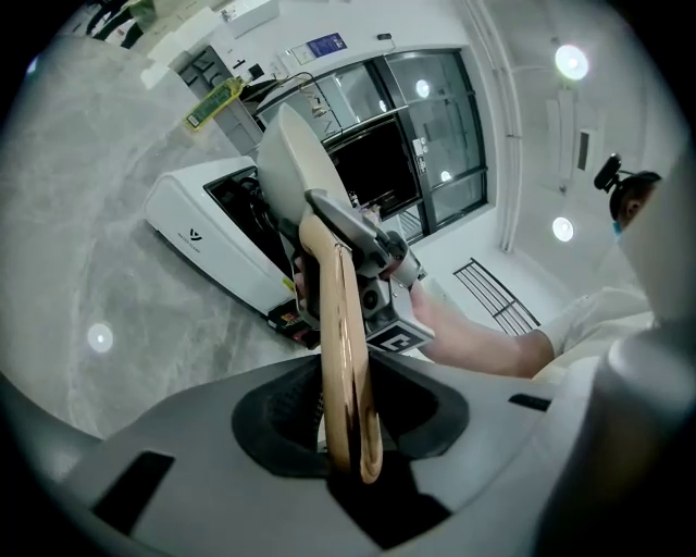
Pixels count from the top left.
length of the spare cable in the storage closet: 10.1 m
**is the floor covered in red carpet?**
no, the floor is a shiny grey surface.

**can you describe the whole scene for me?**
it's a tilted fisheye view of a bright room with white walls, a glossy grey floor and round ceiling lights. in the middle there's a pale, smooth object with a tan wood-look part, right by the gripper, and a person's arm reaches in from the right. behind that there's a white machine-like box with a dark opening and a dark-framed window or glass partition.

**Distance from camera: which is greater, pixel (432, 161) or pixel (301, 362)?**
pixel (432, 161)

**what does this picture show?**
a wide fisheye shot from a gripper with a tan, wood-look piece up close, a person's arm on the right and a white room with a grey floor behind.

**More than 6 metres between the camera and pixel (484, 192)? True or false?**
false

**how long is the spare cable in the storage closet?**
10.1 m

**Find the distance between the wooden handle at (339, 337) and the camera.**
about 0.1 metres

